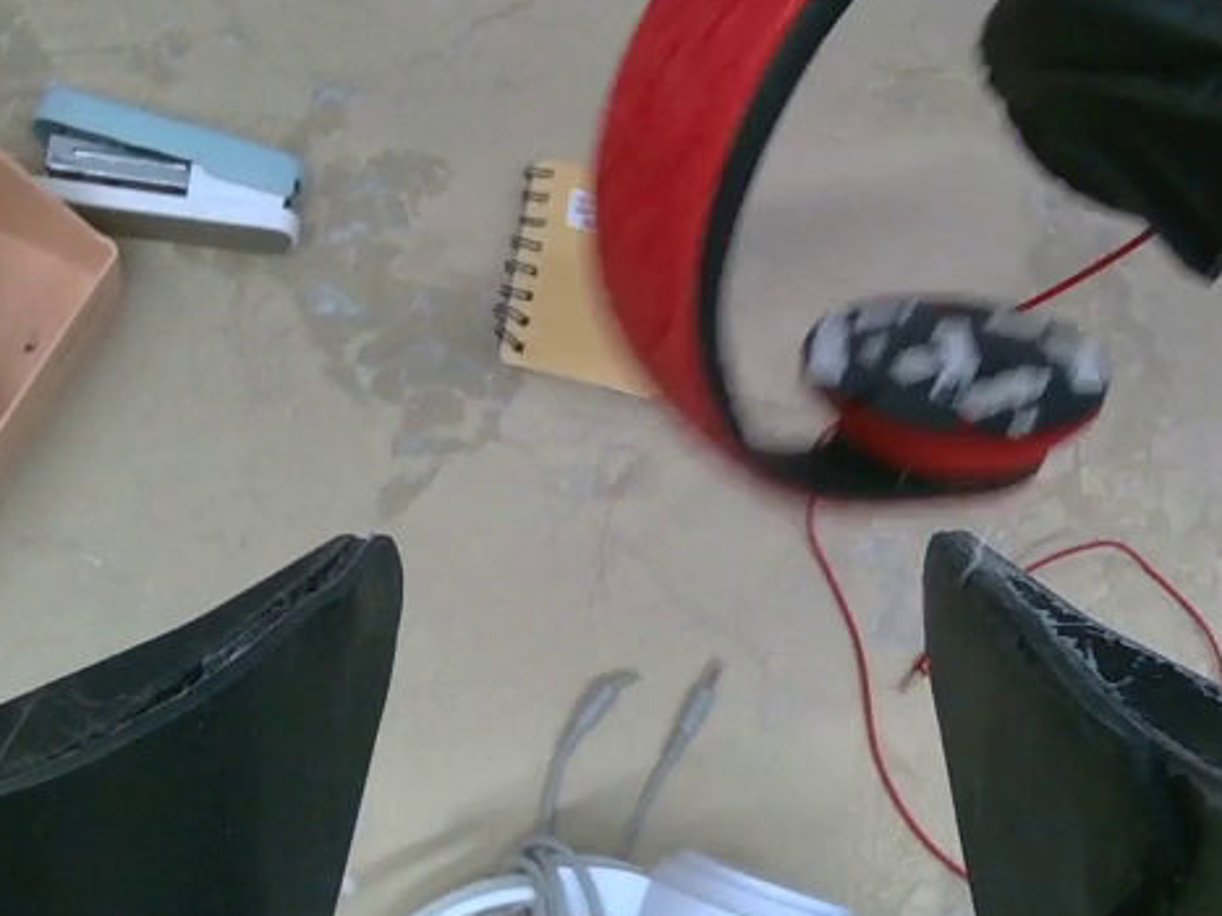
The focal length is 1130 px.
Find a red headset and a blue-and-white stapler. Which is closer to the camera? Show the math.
Red headset: at (959, 383), depth ≈ 31.9 cm
Blue-and-white stapler: at (166, 181), depth ≈ 45.3 cm
Depths: 31.9 < 45.3
Closer: red headset
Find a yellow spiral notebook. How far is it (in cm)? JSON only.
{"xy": [558, 333], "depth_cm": 51.7}
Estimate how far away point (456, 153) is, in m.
0.535
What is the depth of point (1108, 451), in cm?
64.3
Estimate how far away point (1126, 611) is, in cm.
61.4
